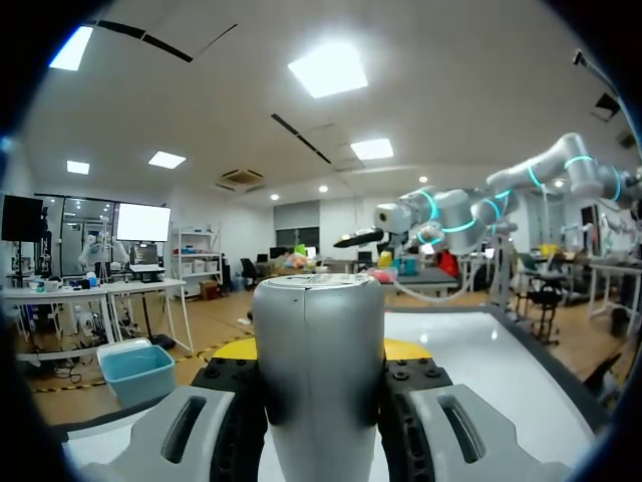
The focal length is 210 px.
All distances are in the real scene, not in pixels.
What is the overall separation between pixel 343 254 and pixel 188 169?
402.9 centimetres

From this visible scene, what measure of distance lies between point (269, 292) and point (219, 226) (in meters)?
5.283

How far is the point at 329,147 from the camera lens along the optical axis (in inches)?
121.30

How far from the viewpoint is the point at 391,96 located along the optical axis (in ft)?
5.968

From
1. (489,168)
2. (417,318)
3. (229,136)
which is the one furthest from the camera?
(489,168)

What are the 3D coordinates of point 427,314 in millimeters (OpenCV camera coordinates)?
(350, 228, 646)

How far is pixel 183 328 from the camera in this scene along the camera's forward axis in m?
2.220

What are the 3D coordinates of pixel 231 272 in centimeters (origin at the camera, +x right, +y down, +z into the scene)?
(-243.5, 62.1, 507.0)

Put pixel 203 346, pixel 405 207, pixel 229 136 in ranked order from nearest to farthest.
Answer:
pixel 405 207, pixel 203 346, pixel 229 136

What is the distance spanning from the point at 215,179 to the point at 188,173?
0.655m

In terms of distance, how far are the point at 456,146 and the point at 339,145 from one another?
6.381 feet

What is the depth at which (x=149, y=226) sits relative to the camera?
5.208 feet

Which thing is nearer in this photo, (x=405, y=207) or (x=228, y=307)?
(x=405, y=207)

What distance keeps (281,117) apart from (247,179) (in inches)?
88.32

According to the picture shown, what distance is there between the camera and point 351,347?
0.065 meters

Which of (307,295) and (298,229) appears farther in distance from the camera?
(298,229)

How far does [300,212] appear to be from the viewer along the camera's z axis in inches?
224.35

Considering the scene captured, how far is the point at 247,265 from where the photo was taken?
5.304 metres

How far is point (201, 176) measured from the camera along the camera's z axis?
3.636 meters

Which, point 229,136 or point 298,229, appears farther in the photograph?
point 298,229

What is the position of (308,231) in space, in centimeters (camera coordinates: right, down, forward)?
(-46.1, -44.9, 559.6)

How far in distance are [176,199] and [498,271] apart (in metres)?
5.729

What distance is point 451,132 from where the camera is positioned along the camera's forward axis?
2314 mm
